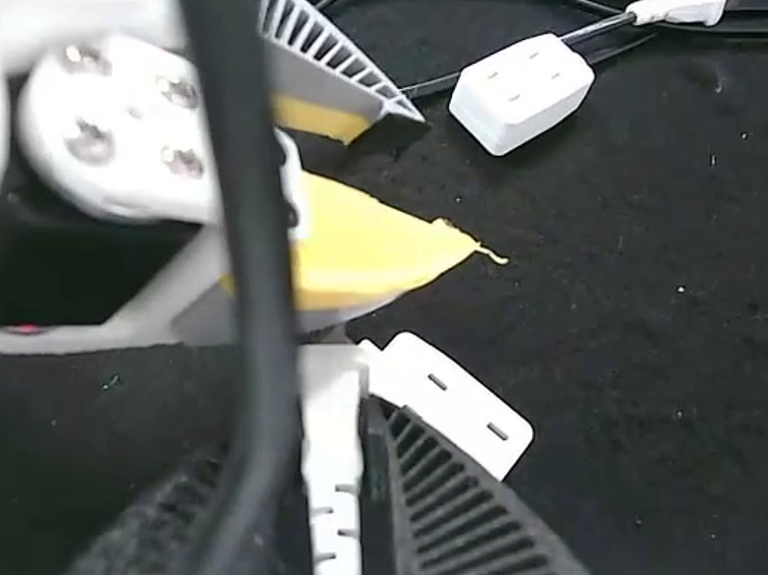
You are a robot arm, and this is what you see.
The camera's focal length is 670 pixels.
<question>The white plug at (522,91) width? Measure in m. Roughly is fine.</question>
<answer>0.03 metres</answer>
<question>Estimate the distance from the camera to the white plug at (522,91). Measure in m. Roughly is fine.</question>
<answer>0.23 metres</answer>
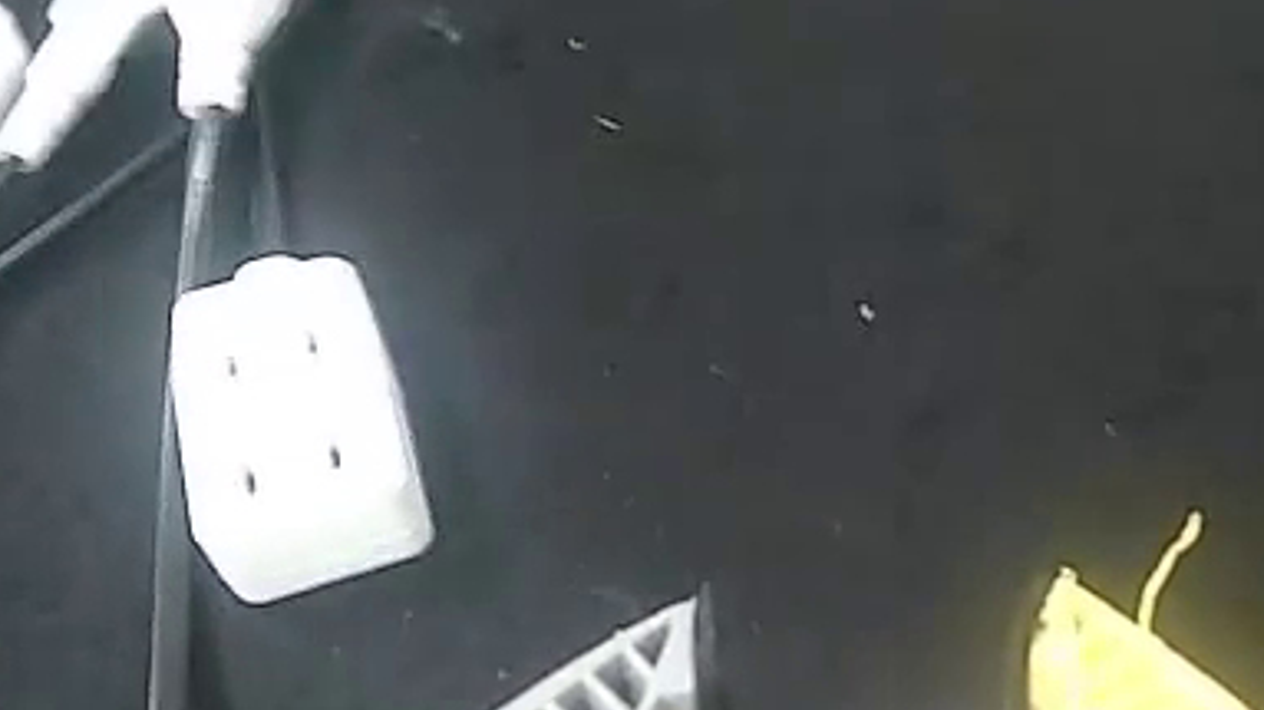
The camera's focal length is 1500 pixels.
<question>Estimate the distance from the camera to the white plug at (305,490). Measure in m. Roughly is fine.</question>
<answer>0.22 metres</answer>
